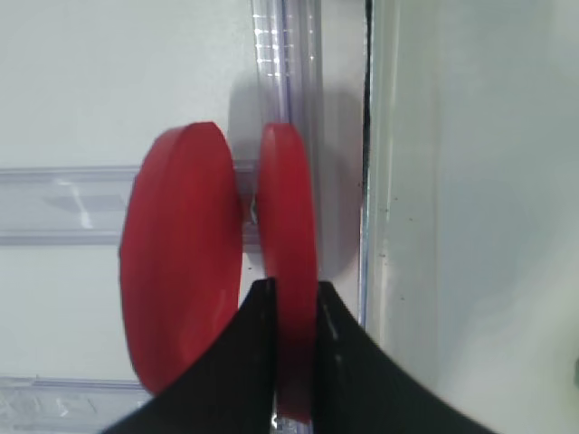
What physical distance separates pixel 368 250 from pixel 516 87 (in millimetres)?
78

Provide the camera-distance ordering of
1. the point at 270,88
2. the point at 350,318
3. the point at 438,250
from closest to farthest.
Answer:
the point at 350,318
the point at 270,88
the point at 438,250

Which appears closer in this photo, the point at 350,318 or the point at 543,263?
the point at 350,318

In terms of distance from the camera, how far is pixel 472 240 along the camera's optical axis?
17.3 centimetres

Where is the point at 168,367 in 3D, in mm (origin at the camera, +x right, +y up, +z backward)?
(-27, -38, -100)

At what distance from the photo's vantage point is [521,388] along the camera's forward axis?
20.0 centimetres

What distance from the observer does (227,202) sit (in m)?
0.148

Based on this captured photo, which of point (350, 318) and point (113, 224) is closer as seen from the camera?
point (350, 318)

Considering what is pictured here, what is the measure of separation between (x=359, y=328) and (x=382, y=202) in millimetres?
84

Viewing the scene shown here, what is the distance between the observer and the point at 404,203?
169mm

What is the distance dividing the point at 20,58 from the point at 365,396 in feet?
0.535

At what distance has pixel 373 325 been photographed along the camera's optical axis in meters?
0.193

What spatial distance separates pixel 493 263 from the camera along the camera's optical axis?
0.176 metres

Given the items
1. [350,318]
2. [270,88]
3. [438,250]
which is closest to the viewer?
[350,318]

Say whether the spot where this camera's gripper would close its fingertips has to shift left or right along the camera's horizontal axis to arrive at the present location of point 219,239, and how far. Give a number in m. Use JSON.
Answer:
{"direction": "left", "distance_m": 0.023}

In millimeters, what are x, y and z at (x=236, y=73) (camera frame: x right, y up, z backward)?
(-19, 43, -154)

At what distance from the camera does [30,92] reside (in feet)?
0.541

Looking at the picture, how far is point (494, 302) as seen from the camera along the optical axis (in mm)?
183

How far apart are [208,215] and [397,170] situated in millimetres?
74

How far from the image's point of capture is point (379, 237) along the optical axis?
0.175m

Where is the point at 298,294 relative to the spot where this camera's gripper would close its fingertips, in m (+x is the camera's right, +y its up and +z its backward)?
(0.001, 0.008, 0.030)

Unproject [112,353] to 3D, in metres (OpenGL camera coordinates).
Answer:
(-0.085, -0.075, -0.214)

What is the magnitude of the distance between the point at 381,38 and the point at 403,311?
4.39 inches

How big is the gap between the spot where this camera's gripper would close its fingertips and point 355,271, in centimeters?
6.7

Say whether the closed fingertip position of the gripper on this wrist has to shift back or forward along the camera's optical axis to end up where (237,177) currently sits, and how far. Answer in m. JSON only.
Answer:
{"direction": "forward", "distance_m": 0.044}

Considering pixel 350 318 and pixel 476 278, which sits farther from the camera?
pixel 476 278

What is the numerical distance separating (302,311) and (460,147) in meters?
0.097
